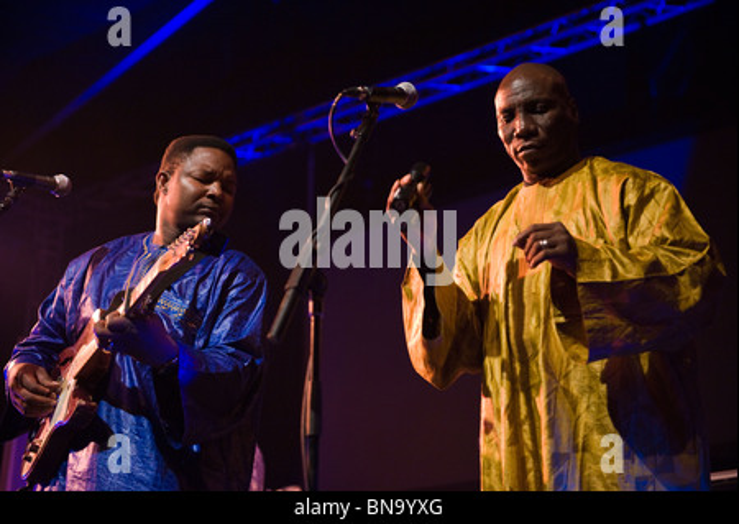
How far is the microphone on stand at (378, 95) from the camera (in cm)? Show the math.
Edges: (339, 93), (418, 93)
Actual span ≈ 25.1 cm
Span in pixels = 418 - 339 = 79 px
Focal length ≈ 920 px
Depth = focal length * actual span / span in pixels = 920 * 25.1 / 79 = 292.3 cm
